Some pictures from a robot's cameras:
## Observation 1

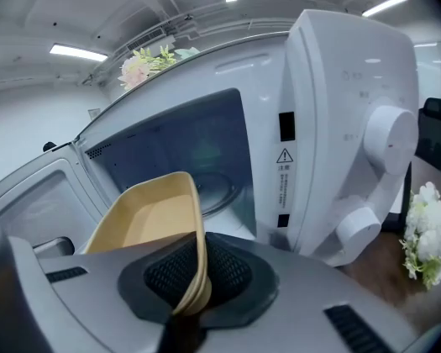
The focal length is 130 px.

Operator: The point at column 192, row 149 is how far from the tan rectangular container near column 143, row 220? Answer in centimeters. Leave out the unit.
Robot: 29.8
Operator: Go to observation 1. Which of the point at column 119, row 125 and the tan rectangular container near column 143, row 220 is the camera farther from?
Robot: tan rectangular container near column 143, row 220
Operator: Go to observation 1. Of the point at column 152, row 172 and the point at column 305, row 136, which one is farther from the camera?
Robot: point at column 152, row 172
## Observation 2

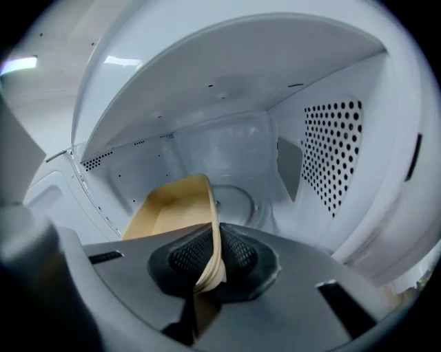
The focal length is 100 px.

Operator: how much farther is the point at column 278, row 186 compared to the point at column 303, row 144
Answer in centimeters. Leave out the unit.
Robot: 11.0
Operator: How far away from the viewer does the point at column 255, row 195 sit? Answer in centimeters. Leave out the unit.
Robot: 22.1
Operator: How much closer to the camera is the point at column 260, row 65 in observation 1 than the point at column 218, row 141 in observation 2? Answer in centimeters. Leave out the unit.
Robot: 21.8
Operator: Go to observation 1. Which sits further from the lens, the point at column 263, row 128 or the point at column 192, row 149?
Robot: point at column 192, row 149
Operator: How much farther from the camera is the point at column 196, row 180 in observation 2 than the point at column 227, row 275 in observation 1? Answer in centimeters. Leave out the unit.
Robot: 9.7
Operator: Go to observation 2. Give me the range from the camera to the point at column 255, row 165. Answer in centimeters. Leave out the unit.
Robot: 28.6
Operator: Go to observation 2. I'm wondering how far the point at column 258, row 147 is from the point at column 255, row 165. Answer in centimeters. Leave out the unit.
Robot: 5.1
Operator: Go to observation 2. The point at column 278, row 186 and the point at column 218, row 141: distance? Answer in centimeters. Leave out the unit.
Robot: 19.6
